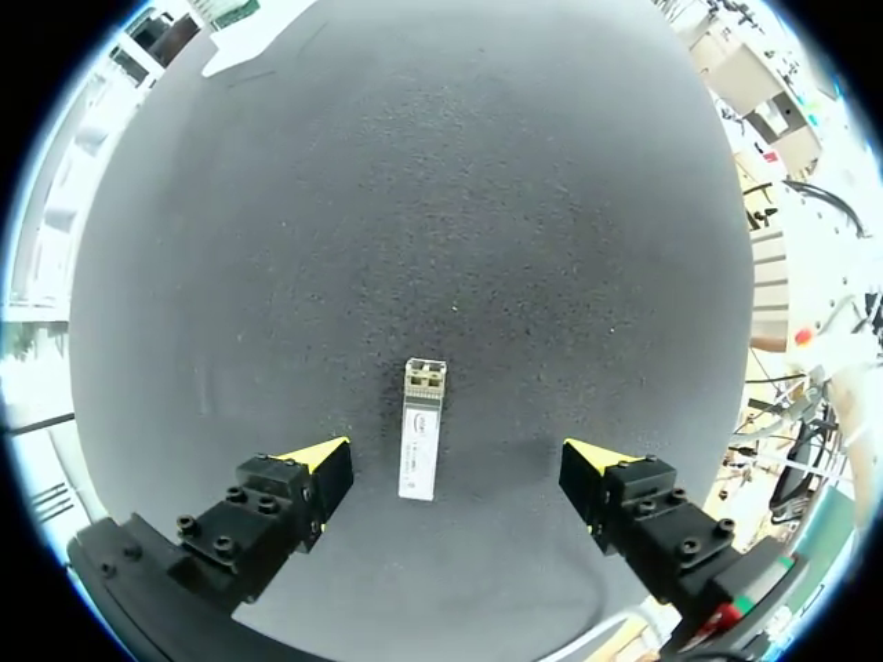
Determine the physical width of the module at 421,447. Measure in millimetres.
14 mm.
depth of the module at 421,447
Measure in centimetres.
10.1 cm.
